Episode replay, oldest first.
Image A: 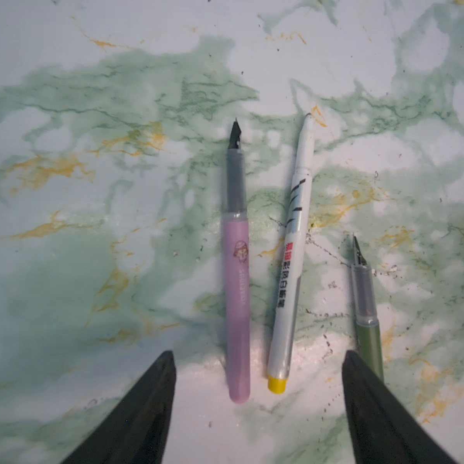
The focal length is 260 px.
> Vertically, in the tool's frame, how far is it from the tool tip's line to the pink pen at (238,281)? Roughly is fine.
Up 9 millimeters
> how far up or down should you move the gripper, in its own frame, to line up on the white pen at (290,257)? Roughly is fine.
Up 14 millimeters
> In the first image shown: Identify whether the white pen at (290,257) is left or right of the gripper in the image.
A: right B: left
A
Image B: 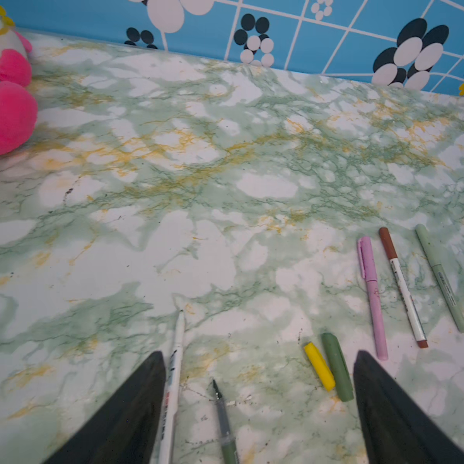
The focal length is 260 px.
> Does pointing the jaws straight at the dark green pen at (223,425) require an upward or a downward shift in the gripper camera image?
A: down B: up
A
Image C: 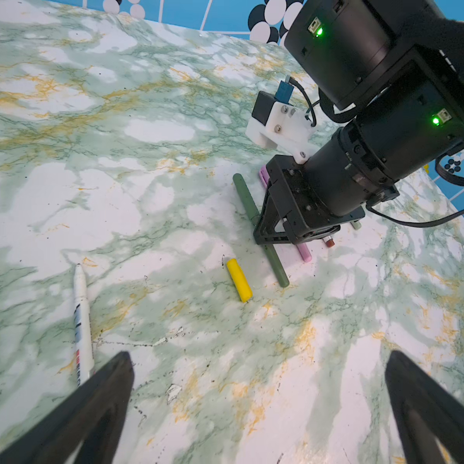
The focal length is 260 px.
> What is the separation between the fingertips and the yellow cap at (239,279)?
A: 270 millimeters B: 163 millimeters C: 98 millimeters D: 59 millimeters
B
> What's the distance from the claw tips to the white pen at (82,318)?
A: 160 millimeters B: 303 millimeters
A
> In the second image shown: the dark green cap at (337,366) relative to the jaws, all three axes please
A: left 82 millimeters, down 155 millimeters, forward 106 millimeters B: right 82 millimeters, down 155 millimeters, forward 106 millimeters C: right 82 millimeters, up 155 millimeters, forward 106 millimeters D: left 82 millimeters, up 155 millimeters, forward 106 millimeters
B
